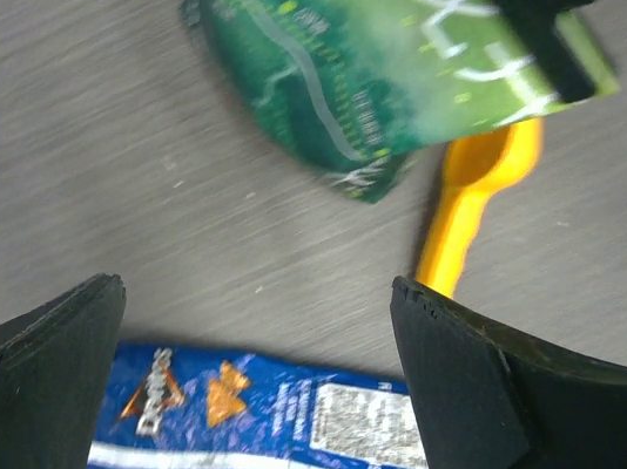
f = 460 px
With the picture turned half a revolution, where would the gripper lie relative to the green pouch, right or left?
Right

Of the gripper's right or left sides in the wrist camera view, which one lacks the green pouch?
Left

